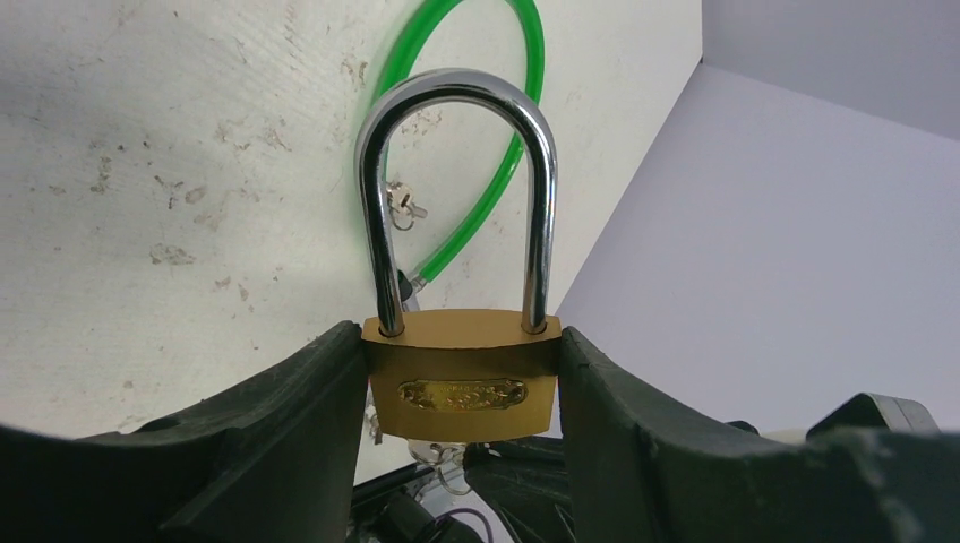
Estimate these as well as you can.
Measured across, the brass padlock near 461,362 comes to 4.6 centimeters.
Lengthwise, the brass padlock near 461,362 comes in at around 9.9 centimeters.
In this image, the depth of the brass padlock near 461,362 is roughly 12.9 centimeters.
